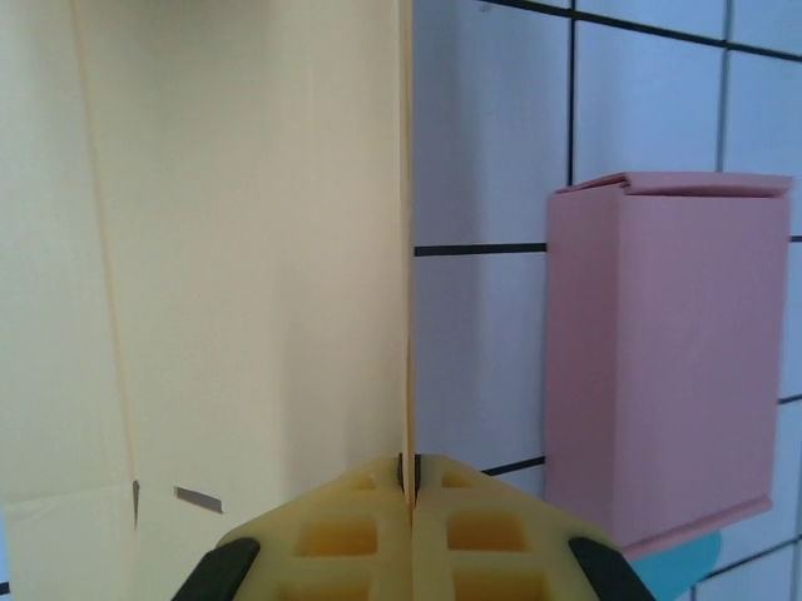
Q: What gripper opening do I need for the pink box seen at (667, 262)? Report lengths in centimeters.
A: About 10.8 centimeters across.
